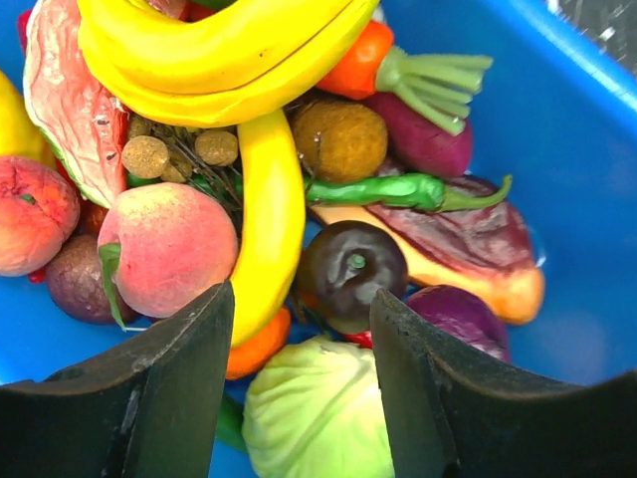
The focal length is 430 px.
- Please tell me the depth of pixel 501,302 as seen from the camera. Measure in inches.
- about 10.6 in
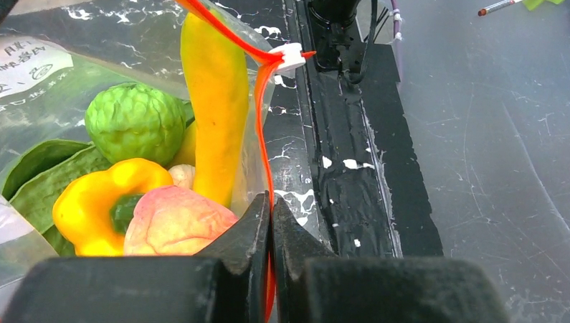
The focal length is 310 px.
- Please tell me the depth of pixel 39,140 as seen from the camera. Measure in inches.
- about 12.1 in
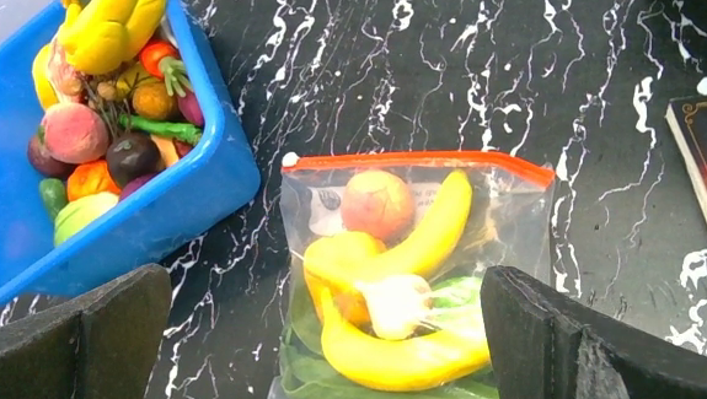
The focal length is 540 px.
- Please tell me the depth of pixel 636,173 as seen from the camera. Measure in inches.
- about 16.6 in
